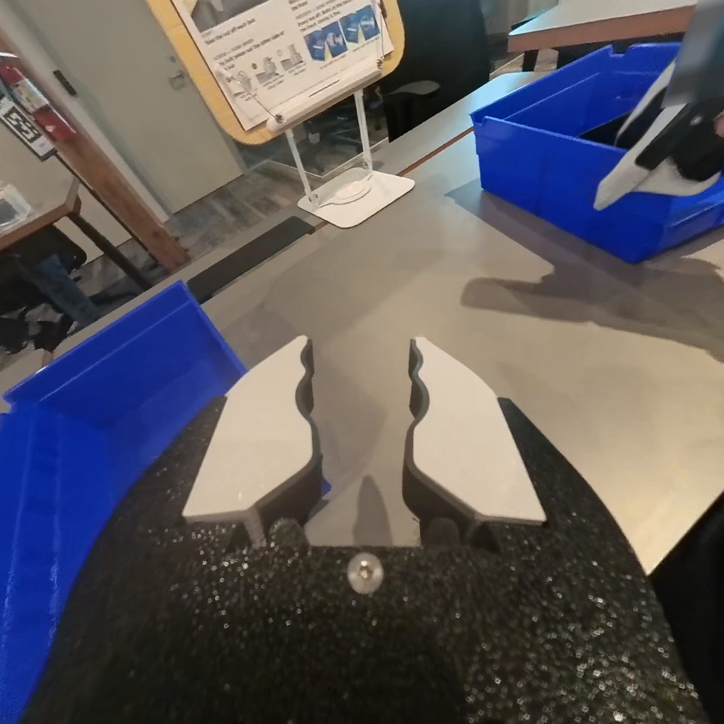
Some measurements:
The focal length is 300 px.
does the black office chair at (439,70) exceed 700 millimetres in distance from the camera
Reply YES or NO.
YES

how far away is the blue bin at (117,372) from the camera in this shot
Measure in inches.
14.3 inches

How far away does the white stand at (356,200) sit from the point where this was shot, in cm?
57.7 centimetres

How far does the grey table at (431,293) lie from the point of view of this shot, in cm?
37.1 centimetres

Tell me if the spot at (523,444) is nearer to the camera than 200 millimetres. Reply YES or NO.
YES

